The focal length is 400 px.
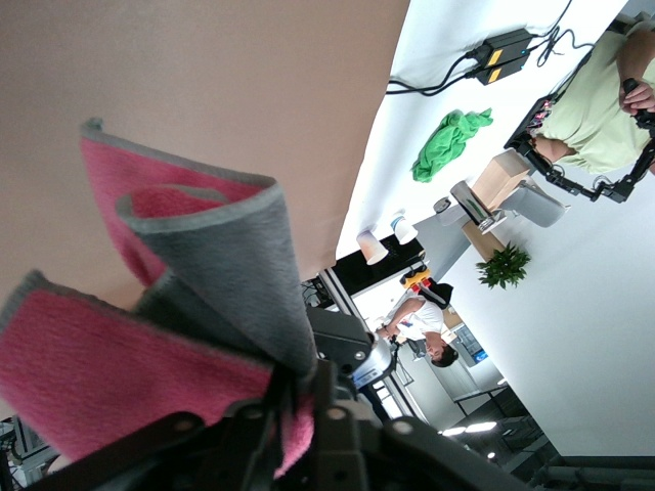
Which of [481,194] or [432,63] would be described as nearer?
[432,63]

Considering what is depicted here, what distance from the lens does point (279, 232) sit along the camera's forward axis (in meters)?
0.141

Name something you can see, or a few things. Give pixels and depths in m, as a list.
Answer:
- cloth (123, 377): 0.162 m

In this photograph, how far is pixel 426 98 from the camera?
775mm

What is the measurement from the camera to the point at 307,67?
1.802 ft

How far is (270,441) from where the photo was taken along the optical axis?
0.363 ft

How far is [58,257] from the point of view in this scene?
0.565m

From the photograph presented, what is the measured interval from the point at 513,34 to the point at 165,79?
2.116 feet

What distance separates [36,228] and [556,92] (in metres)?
1.241

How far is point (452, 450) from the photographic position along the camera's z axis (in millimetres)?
101

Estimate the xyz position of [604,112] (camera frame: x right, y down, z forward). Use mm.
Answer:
(926, -467, 1331)

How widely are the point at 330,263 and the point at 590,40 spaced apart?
2.862ft

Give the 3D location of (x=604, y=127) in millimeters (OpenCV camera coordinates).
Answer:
(952, -427, 1368)

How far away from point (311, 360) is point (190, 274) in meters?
0.056

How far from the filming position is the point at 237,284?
143 mm

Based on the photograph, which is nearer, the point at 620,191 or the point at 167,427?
the point at 167,427

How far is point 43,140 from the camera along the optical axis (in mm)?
428

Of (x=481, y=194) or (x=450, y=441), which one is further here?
(x=481, y=194)
